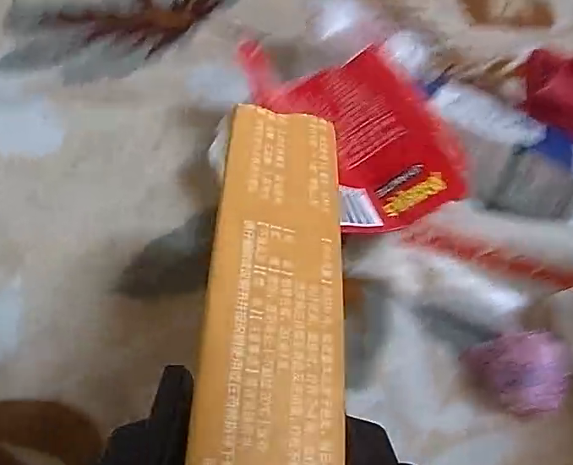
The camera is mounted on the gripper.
Prompt: Seen from the camera, which is farther off, the spot at (192, 83) or the spot at (226, 398)?
Response: The spot at (192, 83).

Prompt: How far does the camera sit from the spot at (262, 394)? Write numbers in words.
Response: Seven centimetres.

Prompt: I'm trying to tell which is farther from the camera, the spot at (252, 266) or the spot at (368, 166).
Response: The spot at (368, 166).

Prompt: camera-to-spot at (374, 336) minus camera-to-spot at (311, 184)? Write numbers in words.
Response: Eight centimetres.

